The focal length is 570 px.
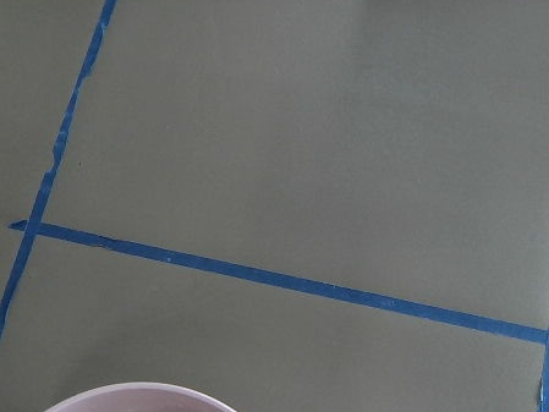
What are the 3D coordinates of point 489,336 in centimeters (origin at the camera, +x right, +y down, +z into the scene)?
(15.4, 9.4, 39.3)

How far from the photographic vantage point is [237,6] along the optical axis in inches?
19.16

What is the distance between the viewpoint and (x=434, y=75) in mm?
450

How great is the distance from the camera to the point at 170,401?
0.34m

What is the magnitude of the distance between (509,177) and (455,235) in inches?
2.43

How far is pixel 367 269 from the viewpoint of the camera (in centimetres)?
41.7

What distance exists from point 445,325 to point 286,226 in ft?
0.46

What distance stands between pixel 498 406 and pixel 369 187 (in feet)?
0.60

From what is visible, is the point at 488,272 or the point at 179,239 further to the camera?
the point at 179,239

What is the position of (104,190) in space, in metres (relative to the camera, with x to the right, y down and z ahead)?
(-0.134, -0.012, 0.458)

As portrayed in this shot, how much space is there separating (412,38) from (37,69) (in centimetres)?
31.3

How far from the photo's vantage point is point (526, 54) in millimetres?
445

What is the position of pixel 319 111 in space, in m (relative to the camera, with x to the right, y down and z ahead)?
(0.036, -0.075, 0.453)

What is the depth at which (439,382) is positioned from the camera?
1.279 ft

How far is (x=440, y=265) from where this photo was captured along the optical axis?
0.41m

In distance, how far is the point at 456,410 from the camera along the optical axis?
1.259ft

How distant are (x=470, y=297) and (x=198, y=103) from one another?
0.26 m

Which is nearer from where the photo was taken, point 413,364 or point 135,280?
point 413,364

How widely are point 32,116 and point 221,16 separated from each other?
177 millimetres

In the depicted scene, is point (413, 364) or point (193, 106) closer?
point (413, 364)

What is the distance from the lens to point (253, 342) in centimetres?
41.3
